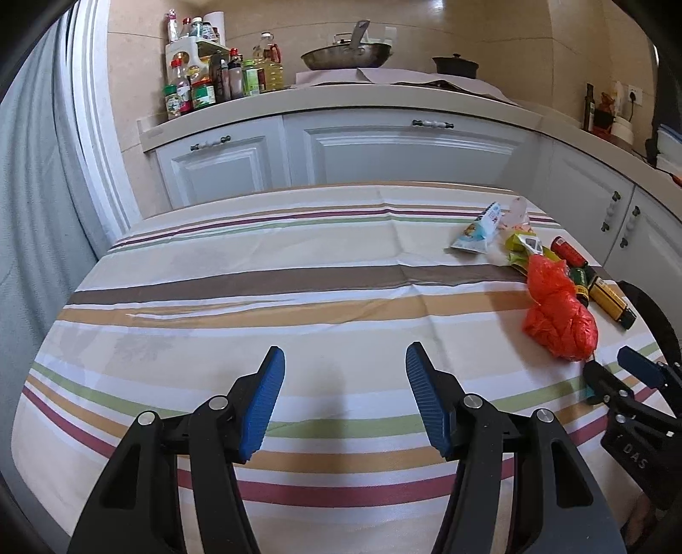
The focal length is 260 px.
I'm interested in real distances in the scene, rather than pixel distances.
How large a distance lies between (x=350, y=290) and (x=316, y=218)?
13.9cm

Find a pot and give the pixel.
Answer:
(455, 66)

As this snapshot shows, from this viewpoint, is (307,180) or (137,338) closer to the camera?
(137,338)

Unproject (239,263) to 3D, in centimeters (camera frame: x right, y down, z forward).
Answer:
(-10.8, -2.3, 25.3)

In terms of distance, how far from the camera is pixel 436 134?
1.979ft

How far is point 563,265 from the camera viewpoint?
0.509 feet

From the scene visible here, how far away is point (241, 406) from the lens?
0.248 feet

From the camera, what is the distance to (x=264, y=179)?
2.130ft

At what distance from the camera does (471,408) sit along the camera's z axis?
70 millimetres

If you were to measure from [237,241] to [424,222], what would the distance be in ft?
0.741

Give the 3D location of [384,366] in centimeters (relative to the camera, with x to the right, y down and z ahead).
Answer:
(2.6, 5.2, 16.1)

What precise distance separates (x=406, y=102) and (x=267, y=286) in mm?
601

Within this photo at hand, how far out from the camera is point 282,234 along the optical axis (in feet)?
0.956

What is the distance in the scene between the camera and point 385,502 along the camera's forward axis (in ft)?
0.317

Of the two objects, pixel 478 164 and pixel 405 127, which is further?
pixel 478 164

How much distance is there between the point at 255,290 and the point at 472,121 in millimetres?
730

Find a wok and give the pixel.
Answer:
[345,55]

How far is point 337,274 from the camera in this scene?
23.3 cm

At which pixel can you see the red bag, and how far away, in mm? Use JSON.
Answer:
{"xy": [556, 313], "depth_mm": 141}

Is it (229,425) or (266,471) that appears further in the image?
(266,471)
